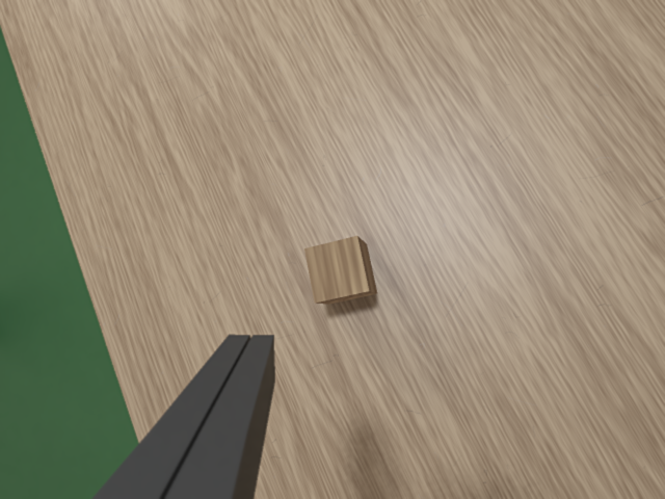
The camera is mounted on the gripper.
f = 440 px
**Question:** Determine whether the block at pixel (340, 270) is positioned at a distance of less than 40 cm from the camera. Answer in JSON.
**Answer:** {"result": true}

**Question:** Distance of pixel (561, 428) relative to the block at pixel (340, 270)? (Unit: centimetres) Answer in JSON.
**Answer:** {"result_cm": 16.8}

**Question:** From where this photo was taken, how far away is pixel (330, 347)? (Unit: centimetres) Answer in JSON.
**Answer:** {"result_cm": 31.7}

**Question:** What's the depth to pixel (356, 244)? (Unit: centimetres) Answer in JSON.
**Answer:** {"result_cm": 28.5}

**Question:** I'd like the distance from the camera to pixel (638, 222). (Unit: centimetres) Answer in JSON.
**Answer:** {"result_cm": 28.0}

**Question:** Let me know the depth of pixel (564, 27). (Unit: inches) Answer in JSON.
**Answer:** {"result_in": 12.1}

